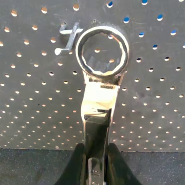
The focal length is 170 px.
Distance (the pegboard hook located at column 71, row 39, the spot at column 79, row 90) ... 6.8 centimeters
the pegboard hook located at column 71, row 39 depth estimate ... 14.3 centimeters
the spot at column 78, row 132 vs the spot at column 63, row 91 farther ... The spot at column 78, row 132
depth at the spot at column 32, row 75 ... 18.3 centimeters
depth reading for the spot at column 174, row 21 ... 13.2 centimeters
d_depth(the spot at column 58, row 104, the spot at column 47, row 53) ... 5.4 centimeters
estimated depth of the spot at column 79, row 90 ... 19.6 centimeters
